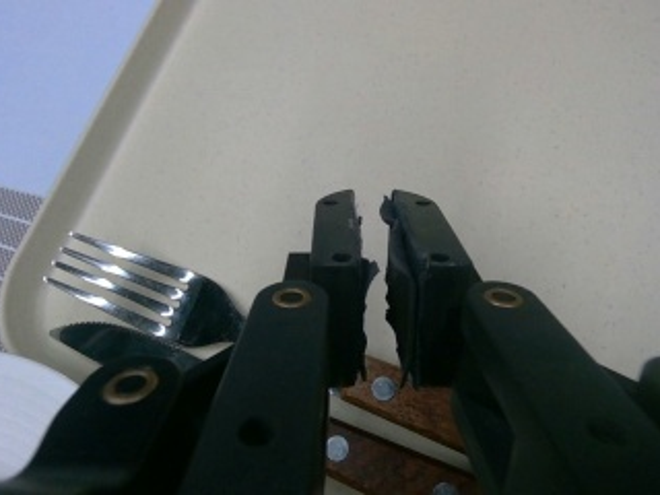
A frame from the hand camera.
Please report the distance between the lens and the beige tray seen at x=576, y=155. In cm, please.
Around 12.8 centimeters

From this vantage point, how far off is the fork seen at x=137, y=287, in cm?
Around 15.6 centimeters

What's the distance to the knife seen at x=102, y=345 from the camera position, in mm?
Around 149 millimeters

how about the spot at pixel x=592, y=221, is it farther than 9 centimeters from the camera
Yes

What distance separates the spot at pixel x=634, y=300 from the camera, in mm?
Around 112 millimeters

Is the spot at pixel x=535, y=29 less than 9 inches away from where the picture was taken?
Yes

